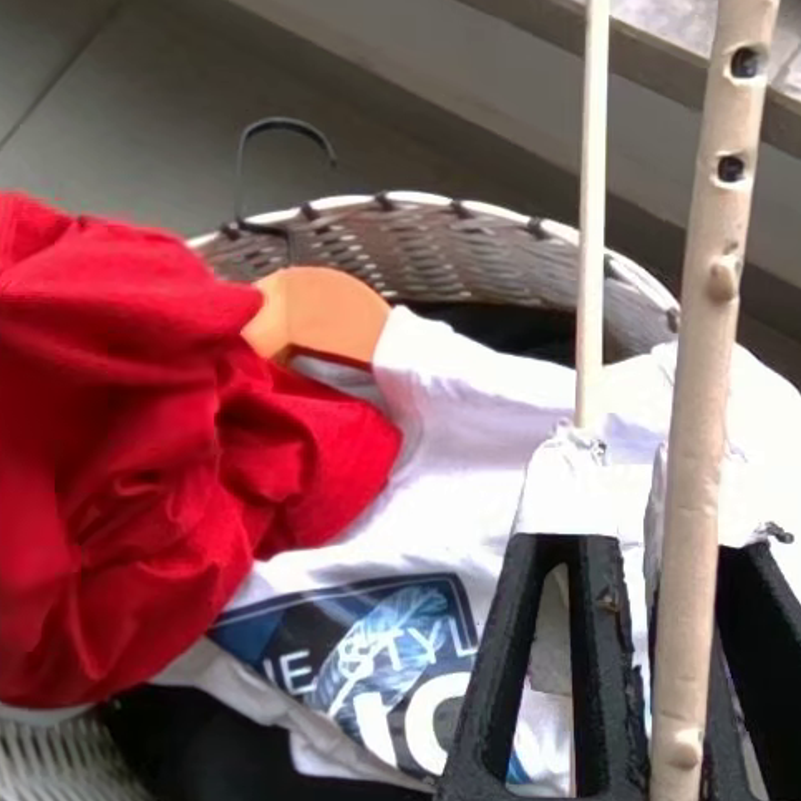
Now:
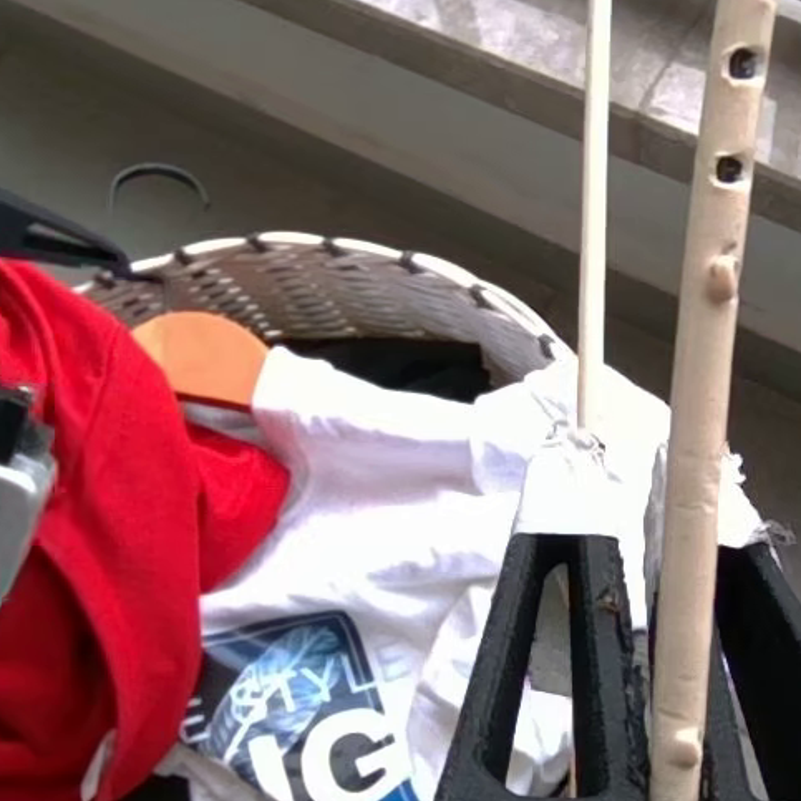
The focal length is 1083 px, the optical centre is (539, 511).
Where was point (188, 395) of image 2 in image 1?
[307, 349]
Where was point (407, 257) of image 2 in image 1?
[534, 223]
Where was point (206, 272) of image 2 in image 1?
[329, 228]
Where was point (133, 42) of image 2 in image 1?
out of view
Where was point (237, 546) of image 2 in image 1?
[349, 503]
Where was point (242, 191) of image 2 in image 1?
[350, 154]
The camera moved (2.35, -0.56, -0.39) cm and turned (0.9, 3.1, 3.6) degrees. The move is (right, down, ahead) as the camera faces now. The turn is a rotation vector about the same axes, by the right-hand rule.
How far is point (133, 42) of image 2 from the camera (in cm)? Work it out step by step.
Match in image 1: out of view, so can't triangulate
Estimated depth ≈ 85.5 cm
